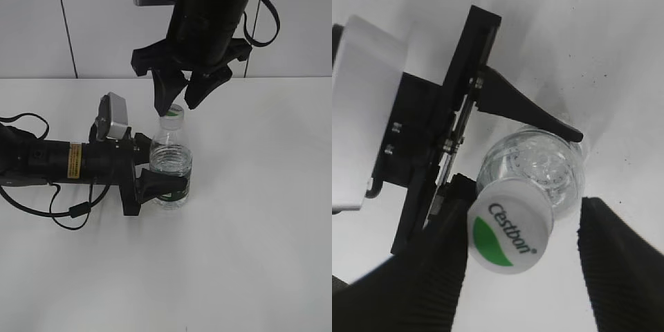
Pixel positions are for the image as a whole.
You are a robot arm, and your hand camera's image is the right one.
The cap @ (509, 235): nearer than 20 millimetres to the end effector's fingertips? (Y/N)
Y
